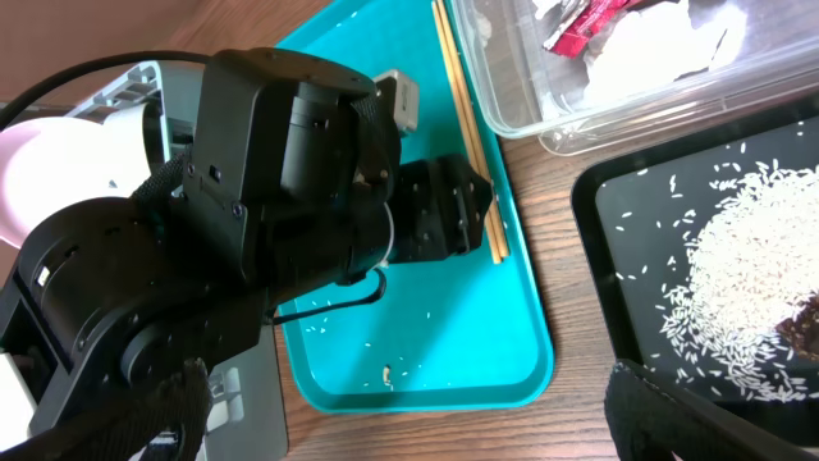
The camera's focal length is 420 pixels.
If the hand keeps moving straight where it points, how far until the fingertips are level with the wooden chopstick seen at (495, 234)?
A. 247 mm
B. 163 mm

A

Quick one: lateral offset from the jaws to the wooden chopstick seen at (495, 234)?
A. 74 mm to the right
B. 74 mm to the left

A

